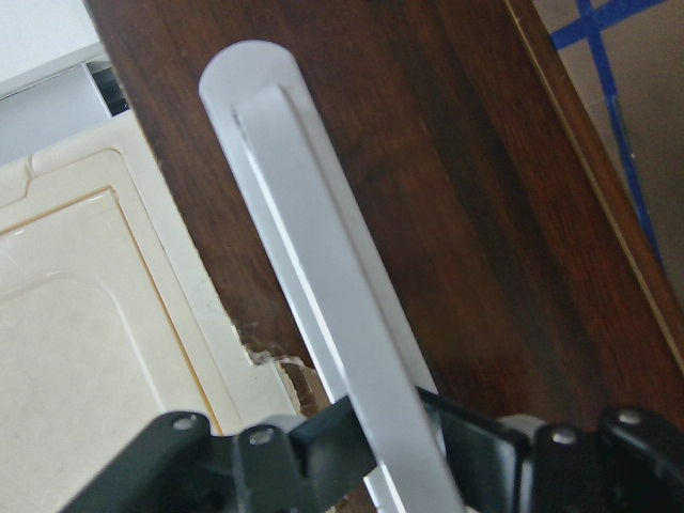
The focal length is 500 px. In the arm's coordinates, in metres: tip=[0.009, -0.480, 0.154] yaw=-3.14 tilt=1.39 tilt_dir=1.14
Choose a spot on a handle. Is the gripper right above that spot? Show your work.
Handle: pixel (321, 290)
Going straight down, the gripper lands at: (412, 364)
Gap right in the picture ≈ -0.025 m
Gap up in the picture ≈ 0.043 m
Picture right, in the arm's axes = (cos(yaw), sin(yaw)) = (cos(-3.14), sin(-3.14)) = (-1.000, -0.002)
Picture up, in the arm's axes = (-sin(yaw), cos(yaw)) = (0.002, -1.000)
Move = gap right * picture right + gap up * picture up = -0.025 * (-1.000, -0.002) + 0.043 * (0.002, -1.000) = (0.025, -0.043) m
Target = tip + move = (0.009, -0.480) + (0.025, -0.043) = (0.034, -0.523) m
Distance to move = sqrt(0.025^2 + (-0.043)^2) = 0.050 m
Lined up (within 0.02 m)? 0.050 >= 0.02, so no
